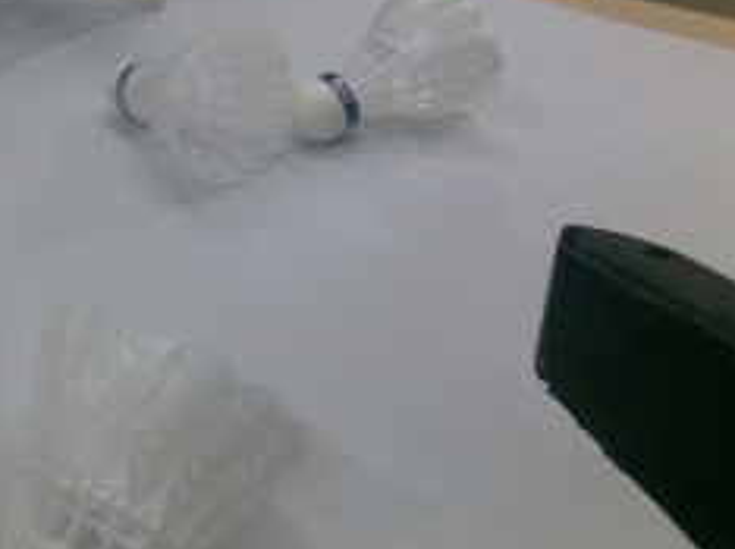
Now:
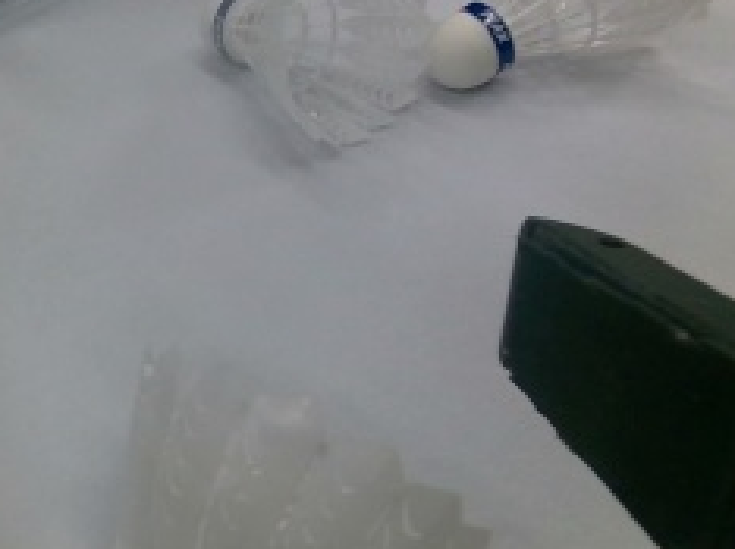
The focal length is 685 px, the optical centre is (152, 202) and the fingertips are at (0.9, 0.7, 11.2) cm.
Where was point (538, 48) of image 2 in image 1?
[378, 109]
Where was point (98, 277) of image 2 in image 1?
[15, 292]
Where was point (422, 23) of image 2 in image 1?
[286, 88]
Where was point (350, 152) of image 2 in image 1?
[229, 191]
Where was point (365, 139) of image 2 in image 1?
[242, 181]
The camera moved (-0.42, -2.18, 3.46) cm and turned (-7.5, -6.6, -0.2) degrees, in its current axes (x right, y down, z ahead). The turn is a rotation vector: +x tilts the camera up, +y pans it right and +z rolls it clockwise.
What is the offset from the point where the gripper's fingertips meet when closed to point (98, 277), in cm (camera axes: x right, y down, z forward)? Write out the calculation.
Match in image 1: (15, 292)
Lens distortion: small
Corrected for the turn = (15, 292) rotated by (7.5, 6.6, 0.2) degrees = (96, 201)
Disparity in y = 201 - 277 = -76 px
Pixels from centre = 201 - 202 = -1 px
Depth = (focal length * move down - pixels from centre * move ahead) / disparity = (685 * (-2.18) - (-1) * 3.46) / (-76) = (-1493.3 - (-3.46)) / (-76) = -1489.84 / (-76) = 19.6 cm
Right of the camera = (x - centre x) * depth / focal length = (98 - 152) * 19.6 / 685 = -1.5 cm
Down from the camera = (y - centre y) * depth / focal length = (277 - 202) * 19.6 / 685 = 2.1 cm
Offset = (right, down, depth) - fingertips = (-1.5, 2.1, 19.6) - (0.9, 0.7, 11.2) = (-2.4, 1.4, 8.4) cm
Between the fingers? no
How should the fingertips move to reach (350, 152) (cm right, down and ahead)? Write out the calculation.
Match in image 1: (229, 191)
Lens distortion: small
Corrected for the turn = (229, 191) rotated by (7.5, 6.6, 0.2) degrees = (312, 100)
Disparity in y = 100 - 152 = -52 px
Pixels from centre = 100 - 202 = -102 px
Depth = (focal length * move down - pixels from centre * move ahead) / disparity = (685 * (-2.18) - (-102) * 3.46) / (-52) = (-1493.3 - (-352.92)) / (-52) = -1140.38 / (-52) = 21.9 cm
Right of the camera = (x - centre x) * depth / focal length = (350 - 152) * 21.9 / 685 = 6.3 cm
Down from the camera = (y - centre y) * depth / focal length = (152 - 202) * 21.9 / 685 = -1.6 cm
Offset = (right, down, depth) - fingertips = (6.3, -1.6, 21.9) - (0.9, 0.7, 11.2) = (5.4, -2.3, 10.7) cm
Between the fingers? no
